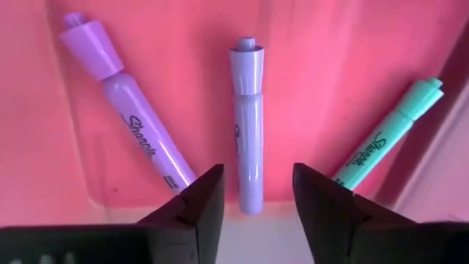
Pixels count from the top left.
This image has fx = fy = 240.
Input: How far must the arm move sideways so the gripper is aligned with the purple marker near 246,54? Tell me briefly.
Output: 0.007 meters to the left, roughly.
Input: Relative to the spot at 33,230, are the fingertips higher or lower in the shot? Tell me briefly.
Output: The fingertips are higher in the shot.
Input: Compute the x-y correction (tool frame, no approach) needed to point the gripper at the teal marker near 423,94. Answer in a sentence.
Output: Move the gripper 0.108 meters to the right and 0.025 meters up.
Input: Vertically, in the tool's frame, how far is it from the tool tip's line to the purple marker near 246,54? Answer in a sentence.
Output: It's 0.050 meters up.
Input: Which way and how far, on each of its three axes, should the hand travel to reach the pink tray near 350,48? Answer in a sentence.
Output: Head 0.057 meters to the right, 0.053 meters up and 0.056 meters forward.
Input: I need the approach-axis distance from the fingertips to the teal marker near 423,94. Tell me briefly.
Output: Around 0.054 meters to go.
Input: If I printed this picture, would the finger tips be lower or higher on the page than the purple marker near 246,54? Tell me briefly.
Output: The finger tips are lower in the picture.
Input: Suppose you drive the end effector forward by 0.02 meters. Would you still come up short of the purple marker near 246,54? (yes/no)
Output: Yes.
